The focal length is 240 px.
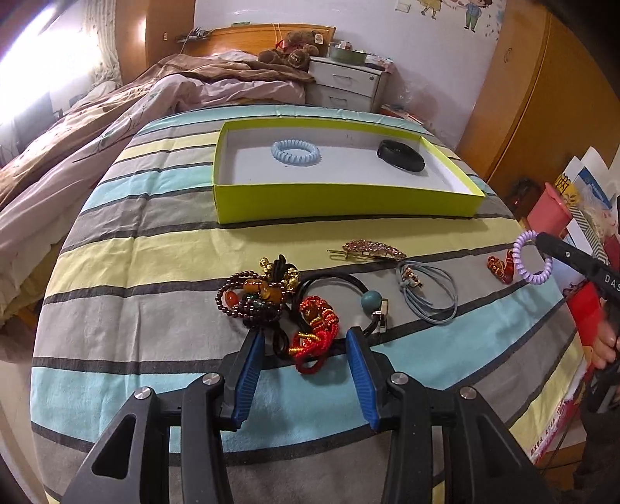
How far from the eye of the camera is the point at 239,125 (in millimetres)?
231

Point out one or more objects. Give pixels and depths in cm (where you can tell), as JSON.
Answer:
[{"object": "black band", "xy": [401, 155]}, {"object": "teal bead", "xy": [370, 301], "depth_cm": 13.7}, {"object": "dark bead bracelet", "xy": [248, 295]}, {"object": "grey hair tie", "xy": [430, 291]}, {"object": "lime box", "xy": [349, 202], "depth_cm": 17.8}, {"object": "rhinestone clip", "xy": [372, 248], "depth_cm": 17.0}]

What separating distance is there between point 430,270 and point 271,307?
129 millimetres

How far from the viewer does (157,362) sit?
0.105 metres

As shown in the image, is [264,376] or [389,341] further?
[389,341]

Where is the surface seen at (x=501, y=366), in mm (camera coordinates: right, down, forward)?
(145, 72, 124)

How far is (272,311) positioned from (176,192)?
5.99 inches

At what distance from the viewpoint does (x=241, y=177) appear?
8.10 inches

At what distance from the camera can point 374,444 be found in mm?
95

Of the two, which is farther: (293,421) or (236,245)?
(236,245)

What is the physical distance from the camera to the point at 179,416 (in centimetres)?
6.2

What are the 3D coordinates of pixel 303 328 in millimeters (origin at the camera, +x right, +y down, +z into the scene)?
(-2, 31, 128)

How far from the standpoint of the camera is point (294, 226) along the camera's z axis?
0.177m

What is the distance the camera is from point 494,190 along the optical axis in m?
0.745

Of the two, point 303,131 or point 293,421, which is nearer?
point 293,421

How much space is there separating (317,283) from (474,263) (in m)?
0.157

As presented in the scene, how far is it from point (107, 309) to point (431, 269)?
0.237 meters

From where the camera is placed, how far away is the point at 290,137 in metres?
0.258
